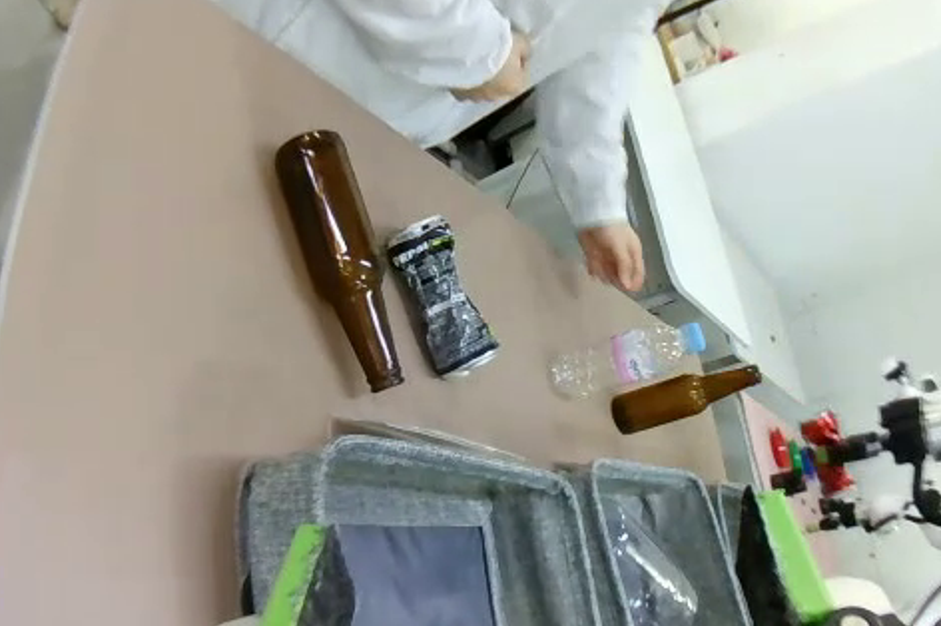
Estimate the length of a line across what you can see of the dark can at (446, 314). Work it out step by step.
Physical span ≈ 12.7 cm
Opposite edges: (411, 227), (469, 371)
Span in the image = √((469 − 411)² + (371 − 227)²) = 155 px
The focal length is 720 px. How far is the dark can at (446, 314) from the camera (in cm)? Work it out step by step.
Distance from the camera = focal length × physical span ÷ span in the image = 720 × 12.7 ÷ 155 = 59.0 cm
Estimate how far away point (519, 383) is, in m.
0.731
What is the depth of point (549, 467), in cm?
72.8
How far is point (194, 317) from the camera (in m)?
0.414
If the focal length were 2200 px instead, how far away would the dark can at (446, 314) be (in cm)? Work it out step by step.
Distance from the camera = focal length × physical span ÷ span in the image = 2200 × 12.7 ÷ 155 = 180.3 cm
